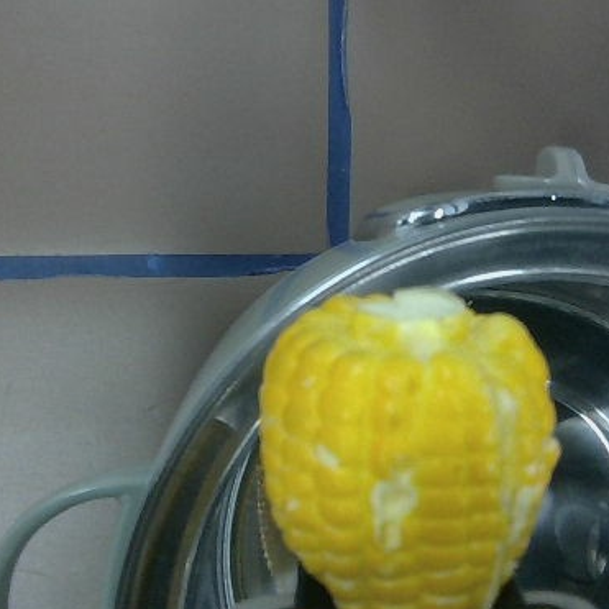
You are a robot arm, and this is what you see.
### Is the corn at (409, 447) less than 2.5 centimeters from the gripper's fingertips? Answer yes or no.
No.

